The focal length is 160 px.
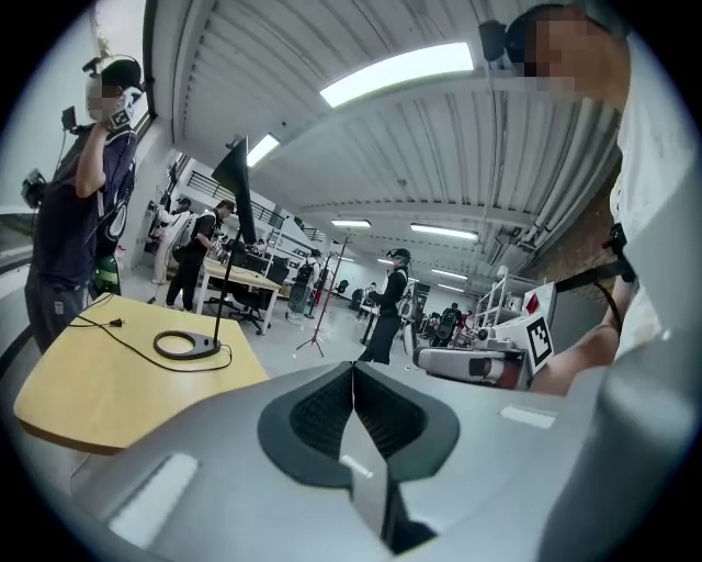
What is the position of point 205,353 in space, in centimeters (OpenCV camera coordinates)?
(-42.7, 21.5, 37.5)

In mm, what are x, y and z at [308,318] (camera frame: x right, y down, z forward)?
(-971, 886, 3806)

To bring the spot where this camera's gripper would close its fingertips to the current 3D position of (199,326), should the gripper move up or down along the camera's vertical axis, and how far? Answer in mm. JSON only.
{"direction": "down", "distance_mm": 121}

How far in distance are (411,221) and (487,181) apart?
1.90m

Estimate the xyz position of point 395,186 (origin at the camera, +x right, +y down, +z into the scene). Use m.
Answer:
(0.756, -1.585, 2.466)

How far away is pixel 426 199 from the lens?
2.49 metres

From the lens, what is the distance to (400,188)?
8.142 ft

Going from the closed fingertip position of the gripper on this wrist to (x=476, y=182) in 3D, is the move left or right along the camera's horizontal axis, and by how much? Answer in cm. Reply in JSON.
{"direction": "right", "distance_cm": 166.0}

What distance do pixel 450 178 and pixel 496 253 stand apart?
72.42 inches

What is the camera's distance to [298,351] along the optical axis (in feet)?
6.82

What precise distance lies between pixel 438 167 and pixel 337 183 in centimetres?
190.1

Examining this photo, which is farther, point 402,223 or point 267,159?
point 402,223

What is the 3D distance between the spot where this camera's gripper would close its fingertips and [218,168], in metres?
0.51

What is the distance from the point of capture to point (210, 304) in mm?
2229

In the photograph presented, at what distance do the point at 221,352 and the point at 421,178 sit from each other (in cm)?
281.3

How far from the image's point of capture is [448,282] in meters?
4.96

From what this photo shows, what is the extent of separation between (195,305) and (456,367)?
3.05m

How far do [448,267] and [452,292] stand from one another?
2.859 feet

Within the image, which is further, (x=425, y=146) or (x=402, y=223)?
(x=402, y=223)

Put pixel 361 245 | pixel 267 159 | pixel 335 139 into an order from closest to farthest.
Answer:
pixel 335 139 < pixel 267 159 < pixel 361 245

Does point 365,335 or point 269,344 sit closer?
point 269,344

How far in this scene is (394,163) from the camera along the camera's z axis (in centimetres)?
198.2

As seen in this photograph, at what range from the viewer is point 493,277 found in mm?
4166

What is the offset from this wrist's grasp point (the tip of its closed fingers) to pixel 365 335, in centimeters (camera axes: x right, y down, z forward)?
(32.9, 107.6, 325.2)

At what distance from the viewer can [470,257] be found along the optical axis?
363.9 centimetres

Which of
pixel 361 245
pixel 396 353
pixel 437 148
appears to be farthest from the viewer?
pixel 361 245

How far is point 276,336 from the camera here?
2266 millimetres
